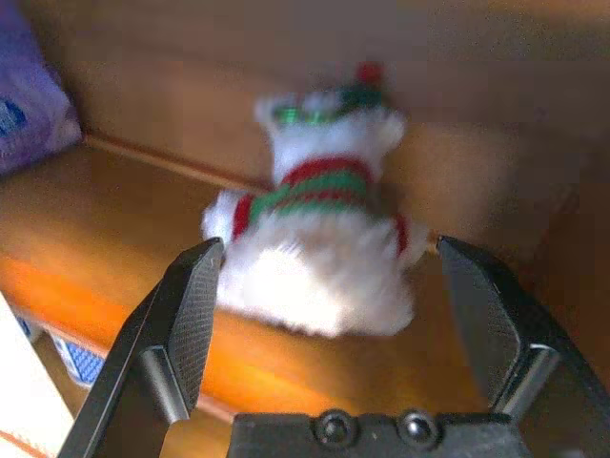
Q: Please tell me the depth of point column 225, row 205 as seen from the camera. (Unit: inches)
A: 7.7 inches.
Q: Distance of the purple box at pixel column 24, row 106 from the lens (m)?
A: 0.265 meters.
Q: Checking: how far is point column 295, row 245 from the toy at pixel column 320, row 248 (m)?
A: 0.010 meters.
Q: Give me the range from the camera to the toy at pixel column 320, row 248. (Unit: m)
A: 0.145 meters.
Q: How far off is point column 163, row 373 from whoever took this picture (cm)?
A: 7.2 centimeters.
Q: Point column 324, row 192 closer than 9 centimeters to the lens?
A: No.
